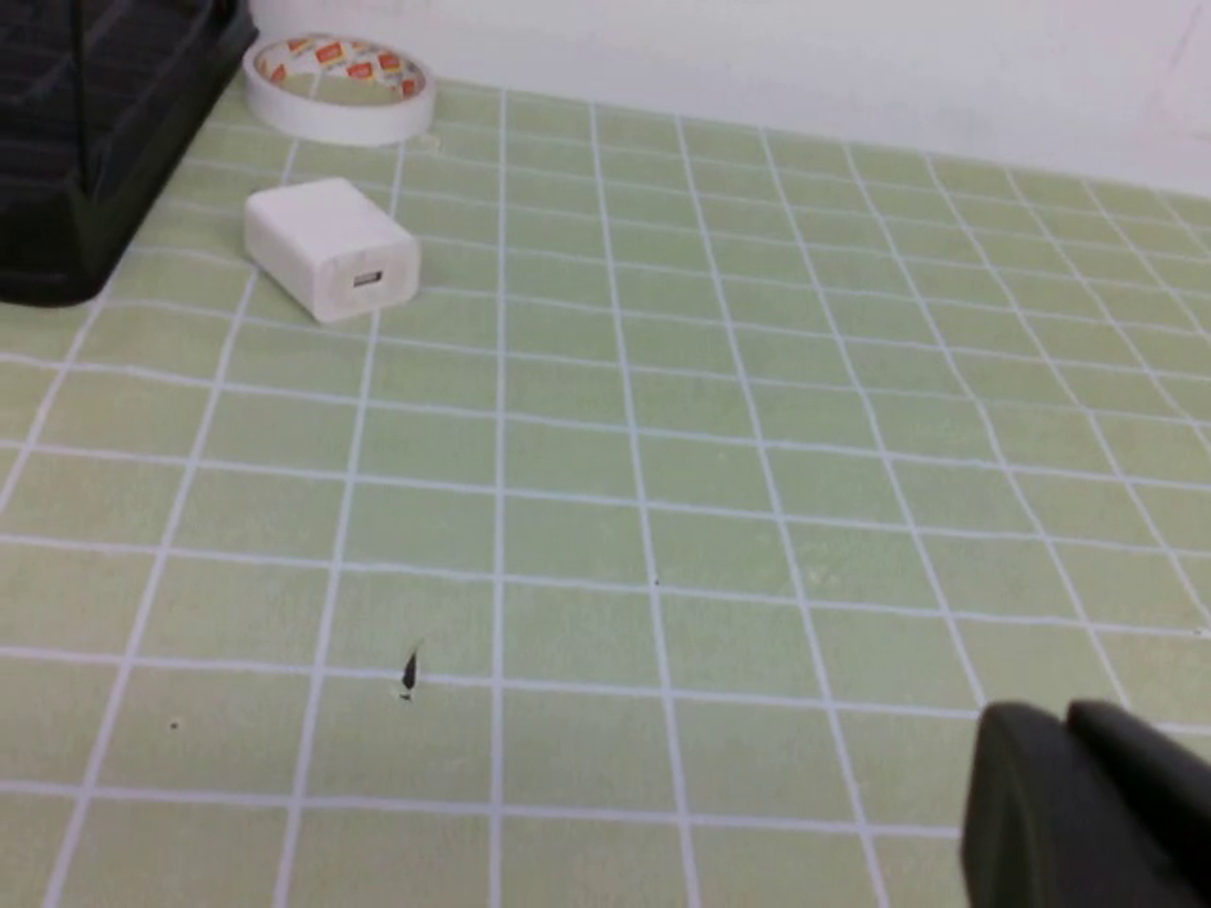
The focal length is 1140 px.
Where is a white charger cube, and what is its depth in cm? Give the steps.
Position in the image: (316, 235)
Edges: (272, 189), (390, 303)
Size in pixels = sqrt((390 - 272)**2 + (303 - 189)**2) = 164 px
Real size ~ 6.2 cm
Depth = focal length * real size / size in pixels = 1140 * 6.2 / 164 = 43.1 cm
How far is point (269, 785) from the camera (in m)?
0.29
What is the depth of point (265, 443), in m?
0.38
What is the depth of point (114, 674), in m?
0.30
